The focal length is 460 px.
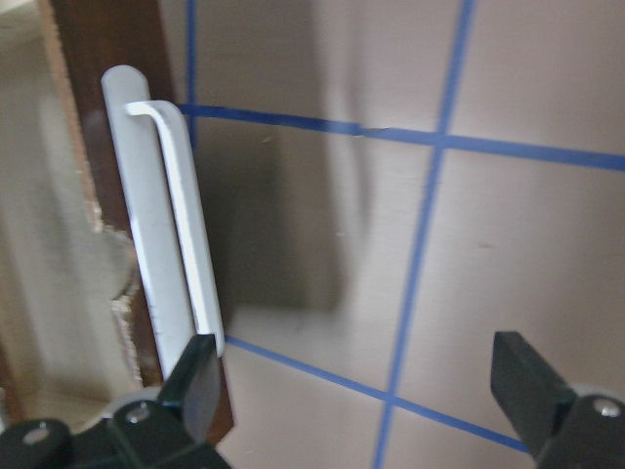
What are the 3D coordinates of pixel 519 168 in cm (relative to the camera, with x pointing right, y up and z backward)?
(13.8, 4.5, -31.8)

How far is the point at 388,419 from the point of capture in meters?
0.431

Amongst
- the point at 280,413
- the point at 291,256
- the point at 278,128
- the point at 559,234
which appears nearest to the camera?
the point at 559,234

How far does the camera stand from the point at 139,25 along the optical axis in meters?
0.271

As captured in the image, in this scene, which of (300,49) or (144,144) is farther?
(300,49)

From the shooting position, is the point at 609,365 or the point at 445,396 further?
the point at 445,396

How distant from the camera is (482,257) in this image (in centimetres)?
34.7

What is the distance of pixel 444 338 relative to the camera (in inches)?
14.98

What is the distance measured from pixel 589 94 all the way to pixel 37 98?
39.5cm

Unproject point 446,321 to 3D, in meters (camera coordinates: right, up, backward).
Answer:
(0.104, -0.073, -0.376)

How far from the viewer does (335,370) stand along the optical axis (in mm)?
441

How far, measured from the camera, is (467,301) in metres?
0.363

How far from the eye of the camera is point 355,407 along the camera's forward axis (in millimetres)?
444

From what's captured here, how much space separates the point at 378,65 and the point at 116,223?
214mm

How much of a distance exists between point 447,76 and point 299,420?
364mm

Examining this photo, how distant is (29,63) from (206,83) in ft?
0.445

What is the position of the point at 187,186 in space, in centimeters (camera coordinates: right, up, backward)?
(-7.4, 2.6, -25.6)

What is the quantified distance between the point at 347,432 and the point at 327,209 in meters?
0.229

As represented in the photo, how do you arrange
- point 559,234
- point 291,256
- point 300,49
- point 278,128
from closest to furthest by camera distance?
point 559,234 → point 300,49 → point 278,128 → point 291,256

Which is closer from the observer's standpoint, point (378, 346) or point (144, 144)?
point (144, 144)

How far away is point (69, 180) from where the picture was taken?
1.201 ft

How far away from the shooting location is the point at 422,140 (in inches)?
13.45

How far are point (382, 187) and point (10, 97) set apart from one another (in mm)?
306
